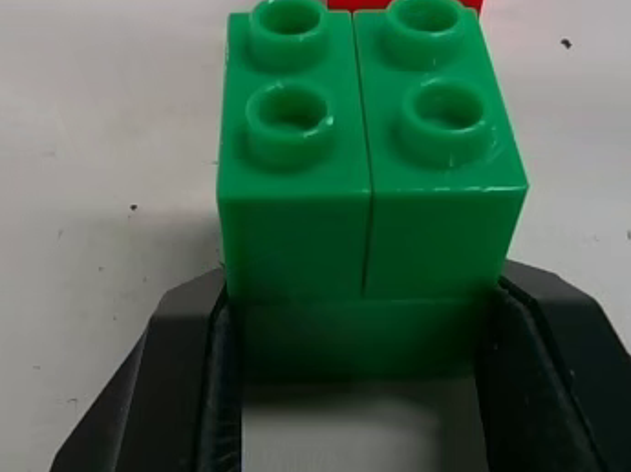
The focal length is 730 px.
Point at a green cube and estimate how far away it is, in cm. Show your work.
Position in the image: (449, 182)
Endpoints: (369, 147), (514, 141)
Size in the image = √((514 − 369)² + (147 − 141)²) = 145 px
True size ≈ 1.6 cm
Distance = focal length × true size ÷ size in the image = 730 × 1.6 ÷ 145 = 8.1 cm
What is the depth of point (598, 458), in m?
0.062
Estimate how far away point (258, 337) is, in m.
0.095
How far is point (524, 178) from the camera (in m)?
0.078
